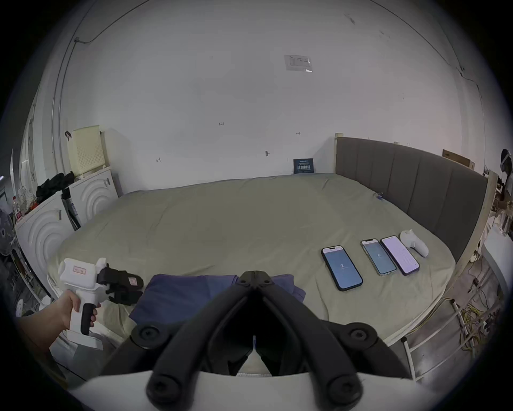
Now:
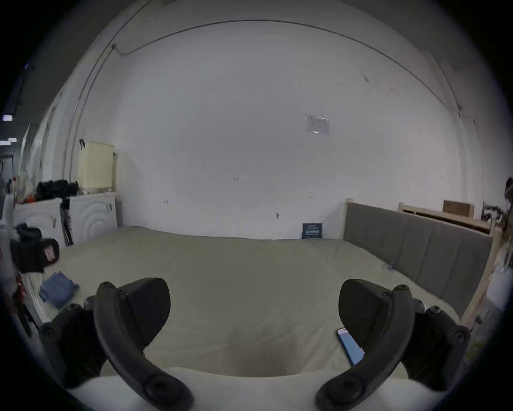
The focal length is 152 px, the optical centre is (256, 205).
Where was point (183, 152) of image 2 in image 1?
[166, 110]
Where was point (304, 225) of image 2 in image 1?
[295, 160]
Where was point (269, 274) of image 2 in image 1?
[257, 204]
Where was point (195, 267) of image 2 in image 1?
[190, 209]
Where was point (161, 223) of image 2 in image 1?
[157, 182]
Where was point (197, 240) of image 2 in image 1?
[192, 189]
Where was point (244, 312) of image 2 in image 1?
[232, 236]
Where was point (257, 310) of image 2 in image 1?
[244, 234]
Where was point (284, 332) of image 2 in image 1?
[268, 251]
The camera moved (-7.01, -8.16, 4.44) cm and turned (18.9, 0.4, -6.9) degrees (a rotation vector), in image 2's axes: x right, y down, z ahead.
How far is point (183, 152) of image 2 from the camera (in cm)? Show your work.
In image 1: (166, 110)
Lens distortion: too large to triangulate
Depth ≈ 113.9 cm
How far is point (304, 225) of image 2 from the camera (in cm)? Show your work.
In image 1: (295, 160)
Lens distortion: small
Without the rotation = (295, 160) rotated by (-18.9, -0.4, 6.9) degrees = (294, 216)
Disparity in x = 294 - 304 = -10 px
Pixels from centre = 294 - 256 = 38 px
Depth = (focal length · move right - pixels from centre · move ahead) / disparity = (152 · (-7.01) - 38 · 4.44) / (-10) = (-1065.52 - 168.72) / (-10) = -1234.24 / (-10) = 123.4 cm
